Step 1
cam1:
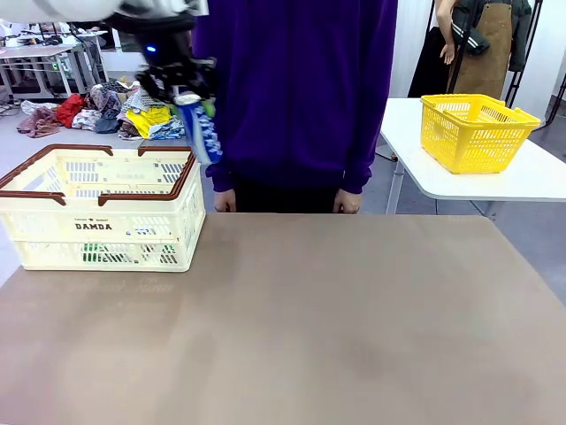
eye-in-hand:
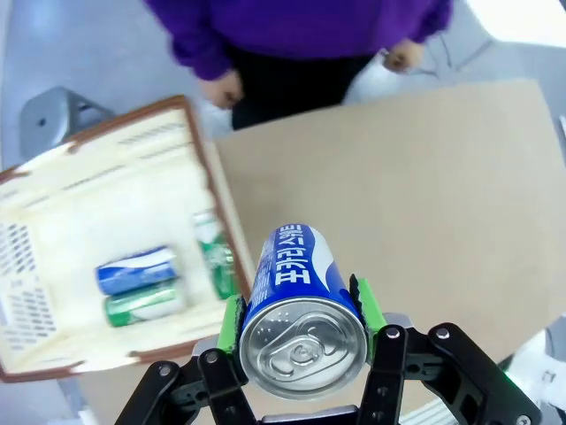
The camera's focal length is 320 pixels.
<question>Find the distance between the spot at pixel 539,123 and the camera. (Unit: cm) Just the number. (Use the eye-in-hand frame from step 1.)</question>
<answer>57.5</answer>
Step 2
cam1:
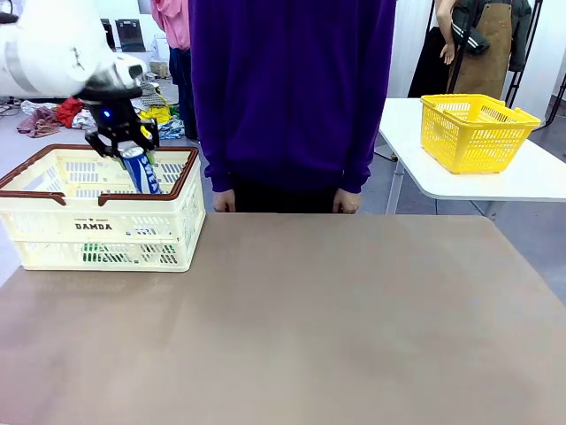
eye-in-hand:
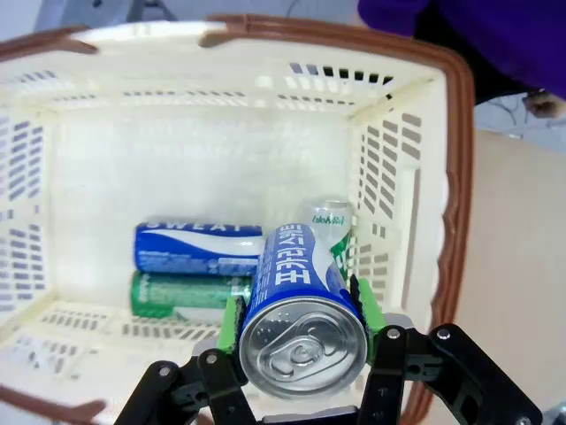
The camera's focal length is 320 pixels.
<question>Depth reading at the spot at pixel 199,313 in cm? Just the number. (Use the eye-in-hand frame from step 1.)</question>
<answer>42.9</answer>
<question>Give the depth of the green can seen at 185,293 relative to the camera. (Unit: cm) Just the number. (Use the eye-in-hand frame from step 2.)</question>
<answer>30.8</answer>
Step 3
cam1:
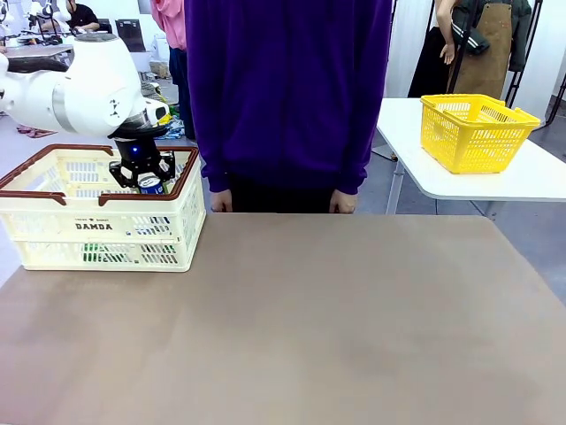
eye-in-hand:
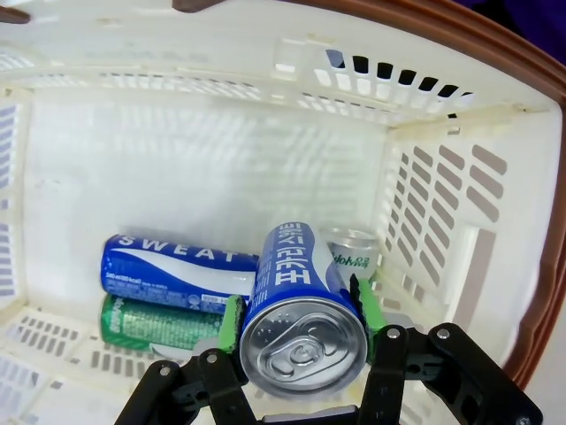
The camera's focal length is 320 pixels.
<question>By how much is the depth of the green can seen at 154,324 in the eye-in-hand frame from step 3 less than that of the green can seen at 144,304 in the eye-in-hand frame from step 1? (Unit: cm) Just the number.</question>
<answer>19.2</answer>
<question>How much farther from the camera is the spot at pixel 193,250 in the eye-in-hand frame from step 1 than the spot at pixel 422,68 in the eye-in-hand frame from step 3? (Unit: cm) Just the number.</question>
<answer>38.1</answer>
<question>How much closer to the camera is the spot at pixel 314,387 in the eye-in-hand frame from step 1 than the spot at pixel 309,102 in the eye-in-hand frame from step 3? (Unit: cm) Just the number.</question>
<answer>11.9</answer>
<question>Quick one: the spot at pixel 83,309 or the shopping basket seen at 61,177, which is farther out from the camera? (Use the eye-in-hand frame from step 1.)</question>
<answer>spot at pixel 83,309</answer>
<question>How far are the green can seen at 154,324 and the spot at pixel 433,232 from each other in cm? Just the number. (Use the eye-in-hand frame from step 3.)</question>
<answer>22.5</answer>
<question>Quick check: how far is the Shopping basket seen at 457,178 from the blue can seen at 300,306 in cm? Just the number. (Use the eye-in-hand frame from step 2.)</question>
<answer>12.0</answer>
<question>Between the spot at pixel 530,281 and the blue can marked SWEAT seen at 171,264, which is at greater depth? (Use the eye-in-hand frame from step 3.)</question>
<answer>blue can marked SWEAT seen at 171,264</answer>
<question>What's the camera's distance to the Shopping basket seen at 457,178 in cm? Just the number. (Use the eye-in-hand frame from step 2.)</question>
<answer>16.5</answer>
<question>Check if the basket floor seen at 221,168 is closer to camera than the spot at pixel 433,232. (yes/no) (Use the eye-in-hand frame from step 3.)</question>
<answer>No</answer>
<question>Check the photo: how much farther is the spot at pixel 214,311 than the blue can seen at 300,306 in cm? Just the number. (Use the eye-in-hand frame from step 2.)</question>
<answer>20.0</answer>
